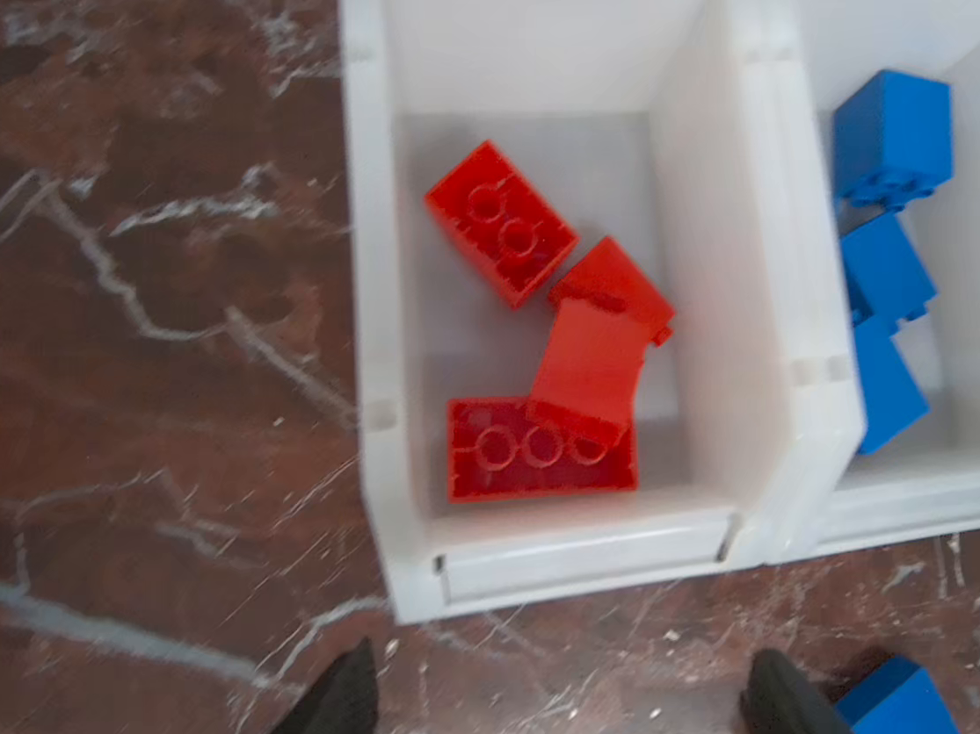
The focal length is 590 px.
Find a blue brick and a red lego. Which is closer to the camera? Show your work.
Blue brick: at (895, 117), depth ≈ 23.3 cm
Red lego: at (497, 219), depth ≈ 20.9 cm
Comparison: 20.9 < 23.3
Answer: red lego
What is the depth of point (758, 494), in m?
0.177
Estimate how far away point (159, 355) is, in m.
0.206
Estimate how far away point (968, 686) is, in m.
0.239
